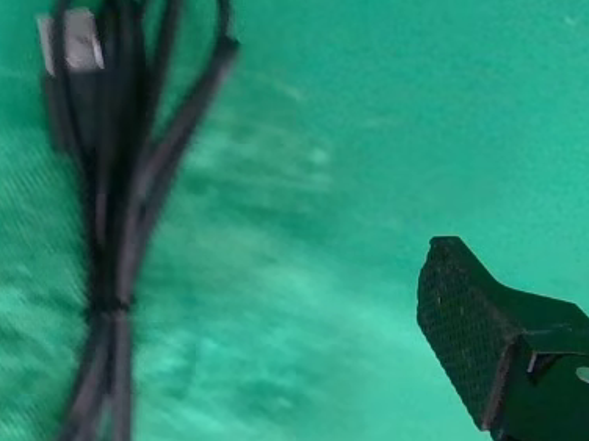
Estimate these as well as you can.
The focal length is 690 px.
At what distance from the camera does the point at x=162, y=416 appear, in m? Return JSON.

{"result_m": 0.181}

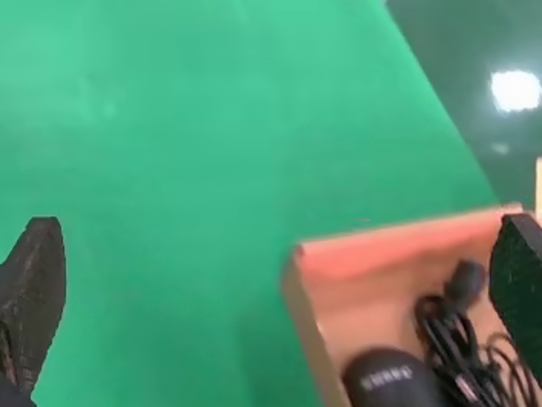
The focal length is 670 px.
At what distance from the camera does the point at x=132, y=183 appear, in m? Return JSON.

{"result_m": 0.453}

